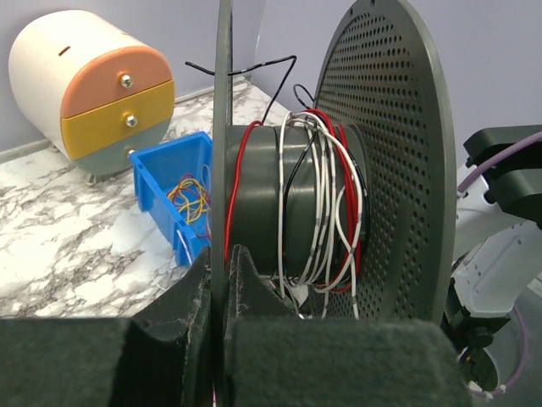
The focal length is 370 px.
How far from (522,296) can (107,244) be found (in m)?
0.79

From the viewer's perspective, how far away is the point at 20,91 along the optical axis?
584 mm

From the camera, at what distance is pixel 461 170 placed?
1.260ft

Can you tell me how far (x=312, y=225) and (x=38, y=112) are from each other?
601mm

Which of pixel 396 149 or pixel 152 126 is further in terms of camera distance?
pixel 152 126

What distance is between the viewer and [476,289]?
488 mm

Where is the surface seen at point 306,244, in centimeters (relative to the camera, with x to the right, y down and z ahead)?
(1.5, 1.7, 15.7)

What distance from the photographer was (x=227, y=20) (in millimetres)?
124

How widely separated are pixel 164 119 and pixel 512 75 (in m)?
0.63

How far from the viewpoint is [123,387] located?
0.03 m

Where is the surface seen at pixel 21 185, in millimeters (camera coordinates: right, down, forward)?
(-461, -34, 641)

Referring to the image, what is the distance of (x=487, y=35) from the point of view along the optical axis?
0.67 metres

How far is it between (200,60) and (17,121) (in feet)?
1.46

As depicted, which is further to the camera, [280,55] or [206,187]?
[280,55]

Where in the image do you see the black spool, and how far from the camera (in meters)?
(381, 153), 0.143 meters

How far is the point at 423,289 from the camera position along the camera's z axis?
114mm

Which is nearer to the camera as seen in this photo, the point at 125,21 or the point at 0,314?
the point at 0,314

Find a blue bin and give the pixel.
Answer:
(157,175)

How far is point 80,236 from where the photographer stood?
1.975 ft
